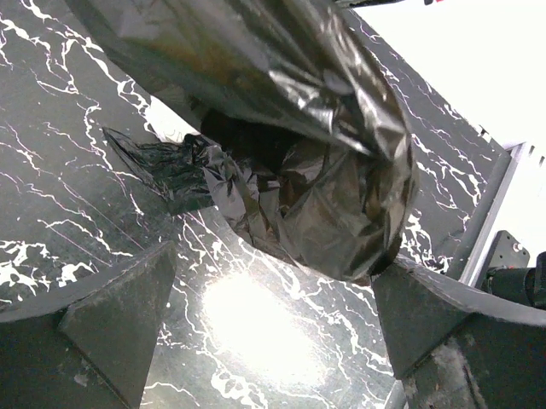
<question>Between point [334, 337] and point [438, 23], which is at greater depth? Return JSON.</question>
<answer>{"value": "point [438, 23]"}</answer>
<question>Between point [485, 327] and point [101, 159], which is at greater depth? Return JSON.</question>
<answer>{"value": "point [101, 159]"}</answer>
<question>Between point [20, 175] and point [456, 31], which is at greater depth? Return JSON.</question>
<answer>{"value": "point [456, 31]"}</answer>
